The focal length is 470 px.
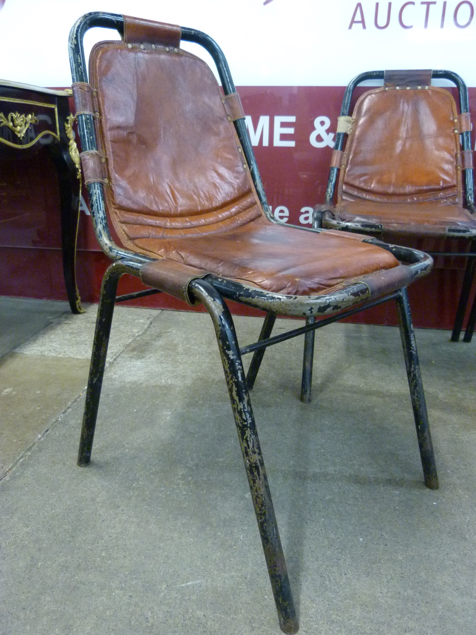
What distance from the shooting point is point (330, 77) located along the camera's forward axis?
1556 millimetres

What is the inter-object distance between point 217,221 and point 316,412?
560 millimetres

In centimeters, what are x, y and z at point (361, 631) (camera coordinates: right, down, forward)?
(18, 45, 68)

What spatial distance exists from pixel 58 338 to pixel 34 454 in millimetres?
687

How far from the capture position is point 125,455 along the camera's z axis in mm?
1048

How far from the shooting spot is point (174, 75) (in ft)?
3.26

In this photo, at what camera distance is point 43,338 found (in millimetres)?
1672

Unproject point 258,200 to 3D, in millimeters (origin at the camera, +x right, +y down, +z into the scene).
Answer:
(47, -266, 1075)

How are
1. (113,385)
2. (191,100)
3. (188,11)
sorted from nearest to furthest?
(191,100)
(113,385)
(188,11)

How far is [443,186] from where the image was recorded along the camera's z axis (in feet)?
4.65

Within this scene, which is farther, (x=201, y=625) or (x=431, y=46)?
(x=431, y=46)

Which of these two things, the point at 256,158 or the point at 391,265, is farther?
the point at 256,158

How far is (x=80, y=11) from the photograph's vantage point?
1.64 metres

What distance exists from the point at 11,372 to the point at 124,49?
97 cm

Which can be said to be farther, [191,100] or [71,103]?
[71,103]

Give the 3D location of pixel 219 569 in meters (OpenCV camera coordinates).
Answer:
(-0.03, 0.41, 0.77)

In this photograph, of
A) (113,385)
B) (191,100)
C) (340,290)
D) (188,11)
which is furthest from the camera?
(188,11)

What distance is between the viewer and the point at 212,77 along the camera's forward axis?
1048mm

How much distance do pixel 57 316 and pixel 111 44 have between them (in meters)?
1.18

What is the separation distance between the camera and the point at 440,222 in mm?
1178

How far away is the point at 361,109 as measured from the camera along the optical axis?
1.47m

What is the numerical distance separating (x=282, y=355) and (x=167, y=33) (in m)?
0.96

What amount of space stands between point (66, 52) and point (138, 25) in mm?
917
